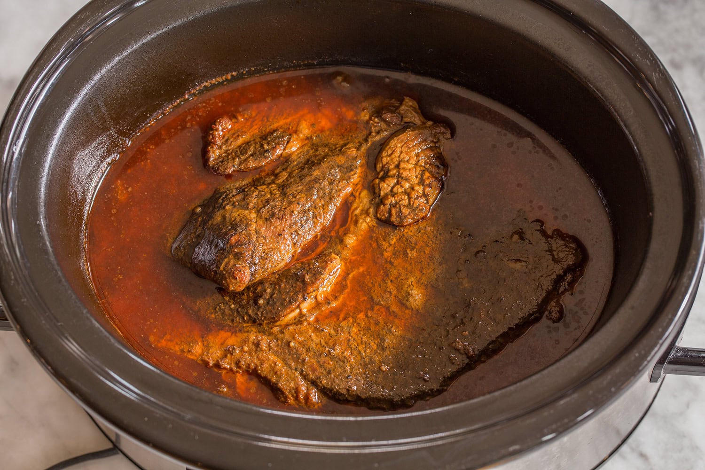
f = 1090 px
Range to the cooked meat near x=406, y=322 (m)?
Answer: 0.508
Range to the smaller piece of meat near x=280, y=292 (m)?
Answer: 0.515
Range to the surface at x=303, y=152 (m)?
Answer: 0.556
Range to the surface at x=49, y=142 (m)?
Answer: 0.506
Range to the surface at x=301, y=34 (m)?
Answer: 0.571
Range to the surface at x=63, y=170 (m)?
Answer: 0.522
